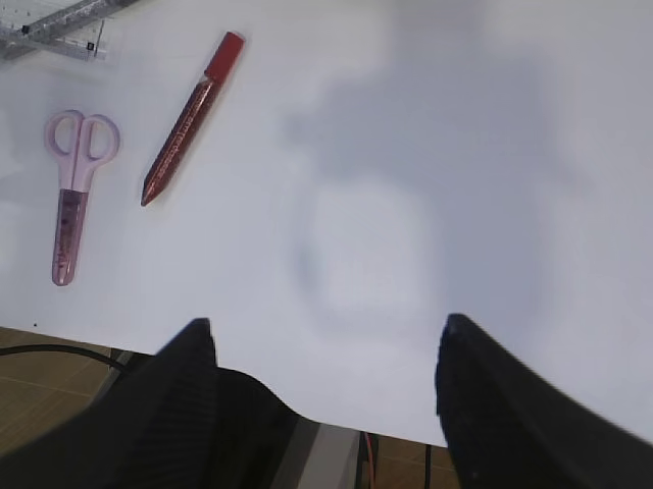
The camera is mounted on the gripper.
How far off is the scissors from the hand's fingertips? about 30.0 centimetres
